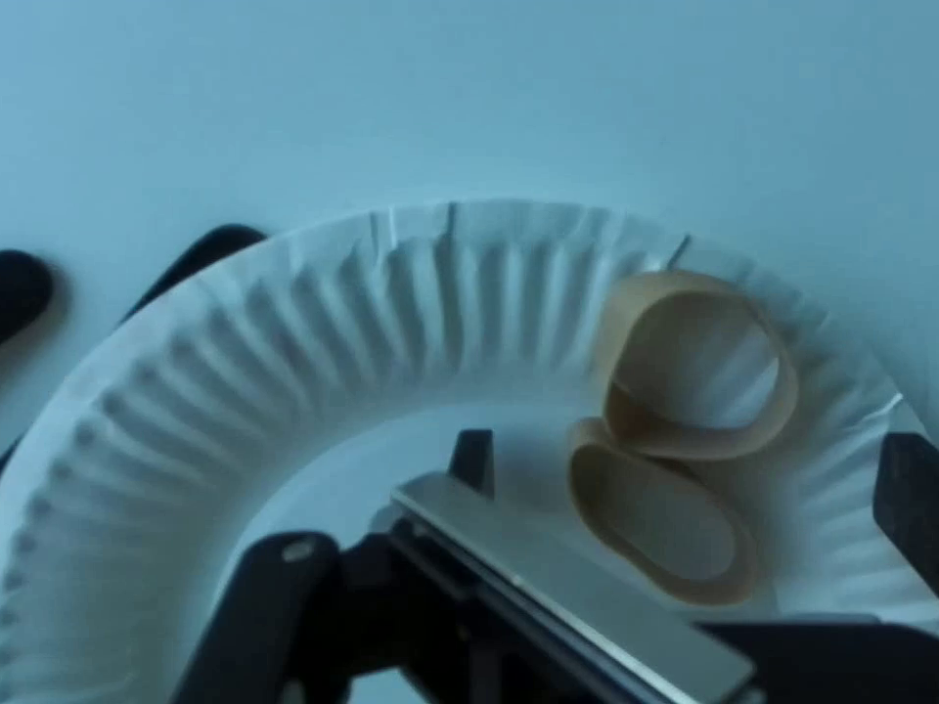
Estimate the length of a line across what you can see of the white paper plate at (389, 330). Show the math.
Physical size ≈ 18.9 cm
Opposite edges: (0, 483), (898, 393)
Apparent size = √((898 − 0)² + (483 − 393)²) = 902 px
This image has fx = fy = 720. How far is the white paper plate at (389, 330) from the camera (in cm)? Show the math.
Distance from the camera = focal length × physical size / apparent size = 720 × 18.9 / 902 = 15.1 cm
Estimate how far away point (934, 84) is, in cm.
15.1
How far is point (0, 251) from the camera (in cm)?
15.9
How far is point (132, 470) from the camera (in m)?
0.152
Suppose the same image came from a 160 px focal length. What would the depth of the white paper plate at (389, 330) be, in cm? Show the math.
Distance from the camera = focal length × physical size / apparent size = 160 × 18.9 / 902 = 3.4 cm
